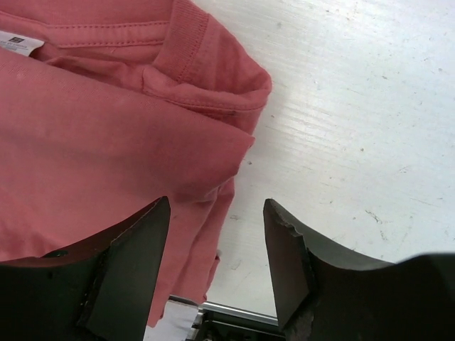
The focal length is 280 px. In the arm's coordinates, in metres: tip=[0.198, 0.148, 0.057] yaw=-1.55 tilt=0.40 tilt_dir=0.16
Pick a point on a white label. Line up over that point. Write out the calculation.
White label: pixel (19, 44)
Spot straight below the gripper: (218, 193)
Gap right in the picture ≈ -0.106 m
Gap up in the picture ≈ 0.076 m
Picture right, in the arm's axes = (cos(yaw), sin(yaw)) = (cos(-1.55), sin(-1.55)) = (0.021, -1.000)
Picture up, in the arm's axes = (-sin(yaw), cos(yaw)) = (1.000, 0.021)
Move = gap right × picture right + gap up × picture up = -0.106 × (0.021, -1.000) + 0.076 × (1.000, 0.021) = (0.074, 0.108) m
Target = tip + move = (0.198, 0.148) + (0.074, 0.108) = (0.272, 0.256) m
Distance to move = √(0.074² + 0.108²) = 0.131 m
Lined up to begin with (within 0.02 m)? 0.131 ≥ 0.02, so no
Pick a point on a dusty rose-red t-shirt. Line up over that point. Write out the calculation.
Dusty rose-red t-shirt: pixel (138, 102)
Spot straight below the gripper: (218, 193)
Gap right in the picture ≈ -0.038 m
Gap up in the picture ≈ 0.052 m
Picture right, in the arm's axes = (cos(yaw), sin(yaw)) = (cos(-1.55), sin(-1.55)) = (0.021, -1.000)
Picture up, in the arm's axes = (-sin(yaw), cos(yaw)) = (1.000, 0.021)
Move = gap right × picture right + gap up × picture up = -0.038 × (0.021, -1.000) + 0.052 × (1.000, 0.021) = (0.051, 0.039) m
Target = tip + move = (0.198, 0.148) + (0.051, 0.039) = (0.249, 0.187) m
Distance to move = √(0.051² + 0.039²) = 0.064 m
Lined up to begin with (within 0.02 m)? 0.064 ≥ 0.02, so no
